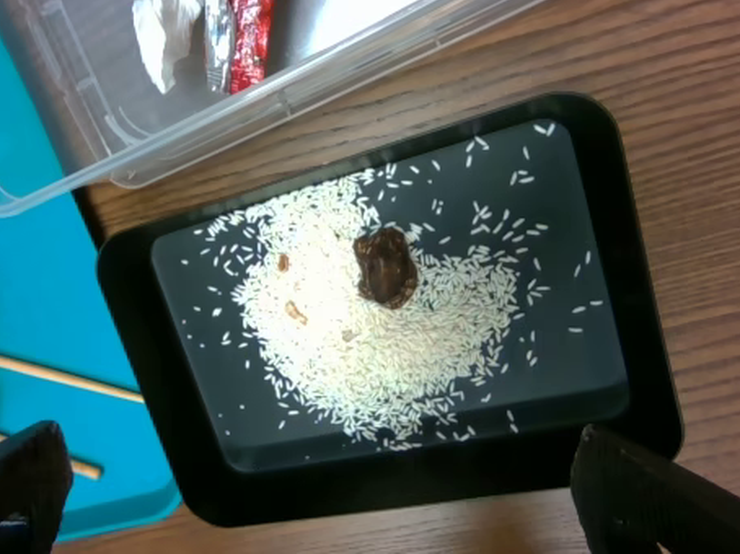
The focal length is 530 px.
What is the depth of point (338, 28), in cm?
27.3
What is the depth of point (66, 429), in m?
0.377
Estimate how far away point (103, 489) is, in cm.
38.2
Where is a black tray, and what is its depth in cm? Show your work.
Pixel: (641, 373)
Edges: (146, 399), (648, 266)
Span in the image = sqrt((648 - 146)**2 + (399 - 266)**2) = 519 px
True span ~ 28.2 cm
Depth = focal length * true span / span in the image = 530 * 28.2 / 519 = 28.8 cm
